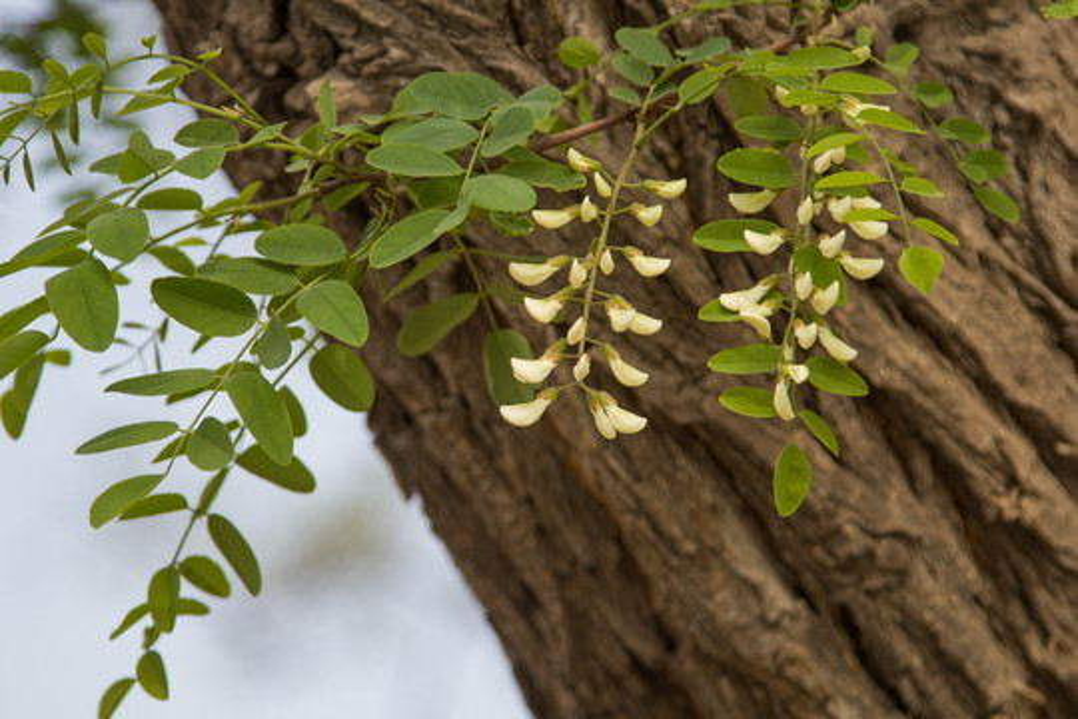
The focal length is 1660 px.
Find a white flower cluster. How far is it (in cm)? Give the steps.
Position in the image: (589, 300)
Opposite edges: (538, 420), (611, 178)
Span in the image = √((611 − 538)² + (420 − 178)²) = 253 px
Physical span ≈ 9.2 cm
Distance = focal length × physical span / span in the image = 1660 × 9.2 / 253 = 60.4 cm
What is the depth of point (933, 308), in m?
0.796
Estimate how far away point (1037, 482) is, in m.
0.806
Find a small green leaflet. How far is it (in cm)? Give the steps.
Position in the image: (164, 382)
Opposite edges: (106, 390), (212, 378)
Span in the image = √((212 − 106)² + (390 − 378)²) = 107 px
Physical span ≈ 3.9 cm
Distance = focal length × physical span / span in the image = 1660 × 3.9 / 107 = 60.5 cm
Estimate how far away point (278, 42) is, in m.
0.808
